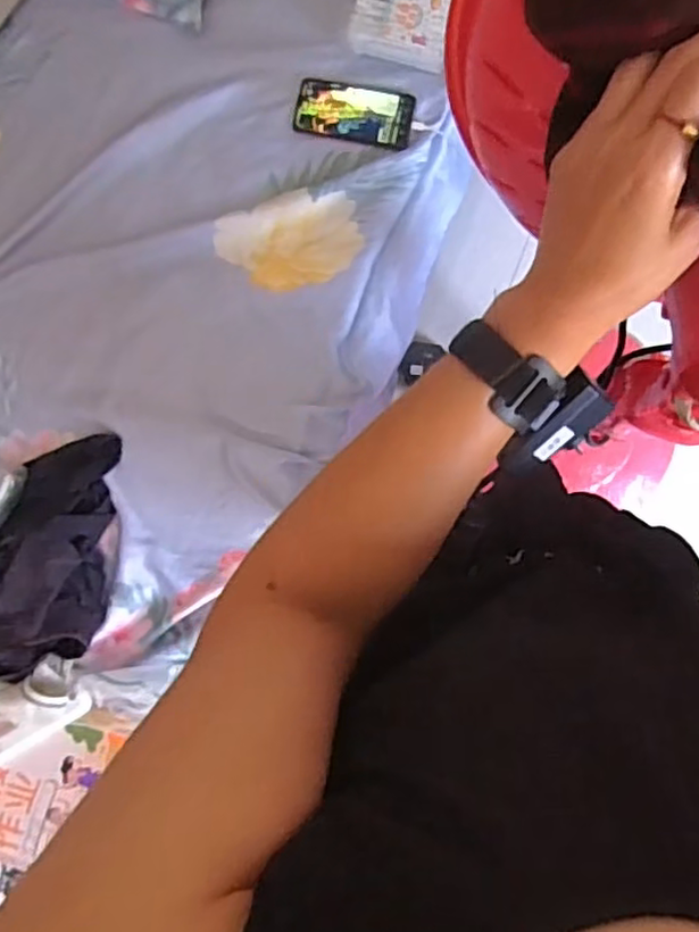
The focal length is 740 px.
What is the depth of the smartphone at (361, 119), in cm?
105.5
